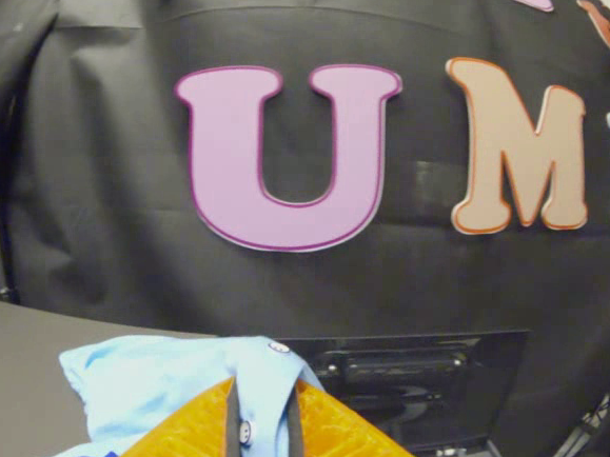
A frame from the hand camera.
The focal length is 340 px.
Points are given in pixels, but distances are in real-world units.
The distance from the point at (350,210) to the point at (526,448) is 82.6 centimetres.
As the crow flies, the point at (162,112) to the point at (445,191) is 42.0 centimetres.
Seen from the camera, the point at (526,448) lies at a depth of 54.9 centimetres.
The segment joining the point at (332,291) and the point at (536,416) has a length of 62.2 centimetres.
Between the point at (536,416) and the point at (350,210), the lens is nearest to the point at (350,210).
